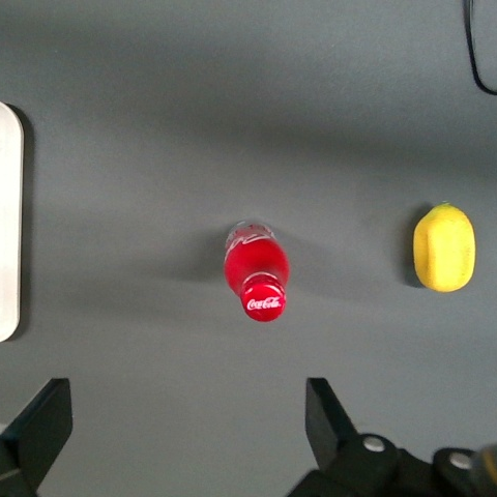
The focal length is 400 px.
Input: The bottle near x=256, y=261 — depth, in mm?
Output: About 278 mm from the camera.
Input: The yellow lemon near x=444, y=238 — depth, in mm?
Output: About 370 mm from the camera.
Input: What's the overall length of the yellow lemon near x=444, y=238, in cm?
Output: I make the yellow lemon near x=444, y=238 about 8.5 cm.
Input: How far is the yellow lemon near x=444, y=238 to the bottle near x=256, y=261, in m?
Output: About 0.210 m, straight-line.
